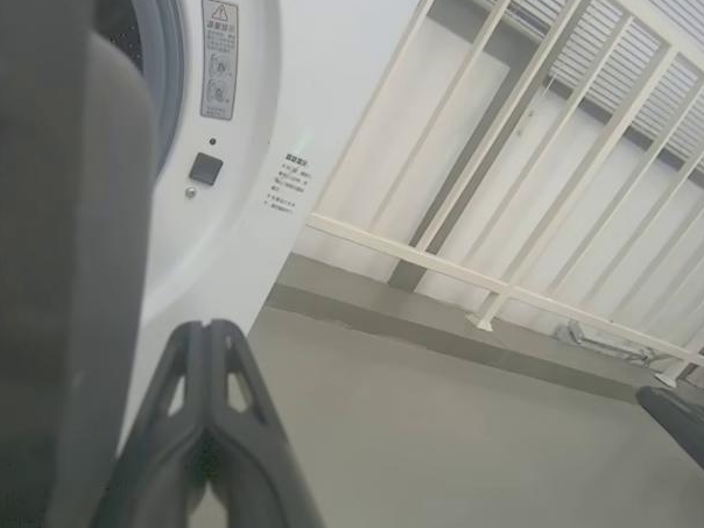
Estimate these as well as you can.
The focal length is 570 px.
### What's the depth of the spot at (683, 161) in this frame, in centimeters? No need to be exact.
202 cm.

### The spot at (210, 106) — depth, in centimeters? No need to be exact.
42 cm.

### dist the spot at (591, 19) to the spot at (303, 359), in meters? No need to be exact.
1.19 m.

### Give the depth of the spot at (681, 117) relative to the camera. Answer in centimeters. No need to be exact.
188 cm.

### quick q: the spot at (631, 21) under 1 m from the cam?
No.

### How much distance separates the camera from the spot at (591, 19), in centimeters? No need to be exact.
168 cm.

